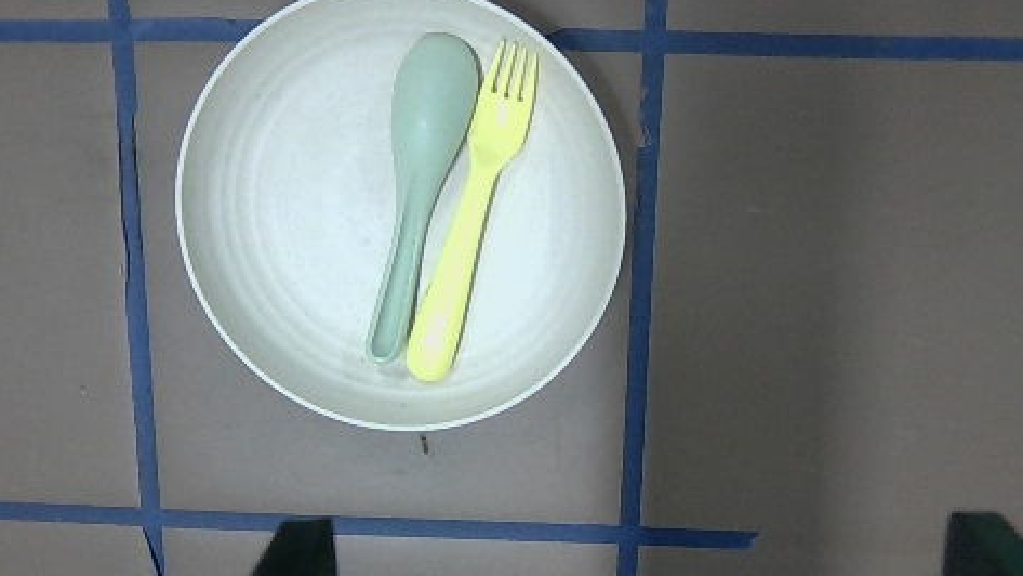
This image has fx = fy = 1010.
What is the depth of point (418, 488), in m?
0.493
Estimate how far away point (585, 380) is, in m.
0.478
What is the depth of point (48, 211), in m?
0.466
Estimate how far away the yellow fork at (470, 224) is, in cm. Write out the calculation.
Physical span ≈ 15.6 cm
Edge pixels: (426, 381), (522, 45)
Span in the image = sqrt((522 - 426)^2 + (381 - 45)^2) = 349 px
Depth = focal length * physical span / span in the image = 1010 * 15.6 / 349 = 45.1 cm
